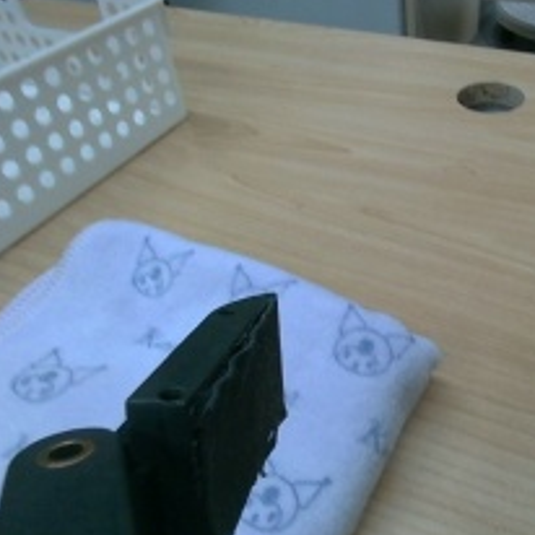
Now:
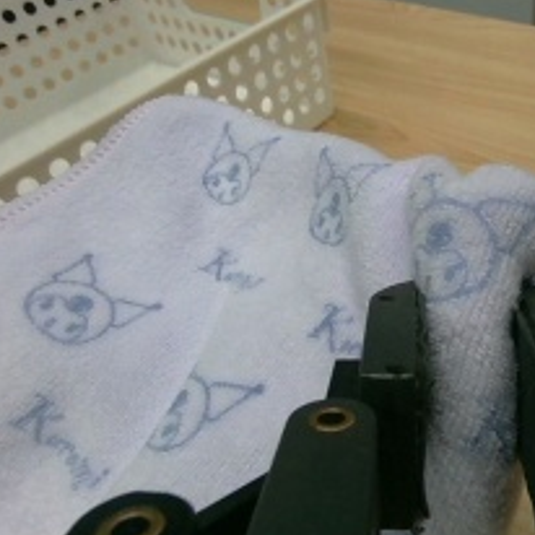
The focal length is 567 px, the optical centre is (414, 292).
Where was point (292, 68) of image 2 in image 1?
[136, 70]
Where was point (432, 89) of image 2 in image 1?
[281, 90]
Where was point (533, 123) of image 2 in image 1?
[373, 112]
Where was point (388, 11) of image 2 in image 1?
[240, 26]
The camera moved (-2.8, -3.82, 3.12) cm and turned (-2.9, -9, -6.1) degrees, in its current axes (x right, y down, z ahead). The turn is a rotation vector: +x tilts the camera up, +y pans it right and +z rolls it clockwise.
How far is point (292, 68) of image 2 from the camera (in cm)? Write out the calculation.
In image 1: (136, 70)
Lens distortion: small
With the camera's turn undone = (136, 70) rotated by (2.9, 9, 6.1) degrees = (260, 27)
Parallax in y = 27 - 68 = -41 px
Pixels from centre = 27 - 292 = -265 px
Depth = (focal length · move down - pixels from centre · move ahead) / parallax = (567 · (-3.82) - (-265) · 3.12) / (-41) = (-2165.94 - (-826.8)) / (-41) = -1339.14 / (-41) = 32.7 cm
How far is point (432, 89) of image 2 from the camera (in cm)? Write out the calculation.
In image 1: (281, 90)
Lens distortion: small
With the camera's turn undone = (281, 90) rotated by (2.9, 9, 6.1) degrees = (394, 53)
Parallax in x = 394 - 432 = -38 px
Pixels from centre = 394 - 414 = -20 px
Depth = (focal length · move right - pixels from centre · move ahead) / parallax = (567 · (-2.8) - (-20) · 3.12) / (-38) = (-1587.6 - (-62.4)) / (-38) = -1525.2 / (-38) = 40.1 cm
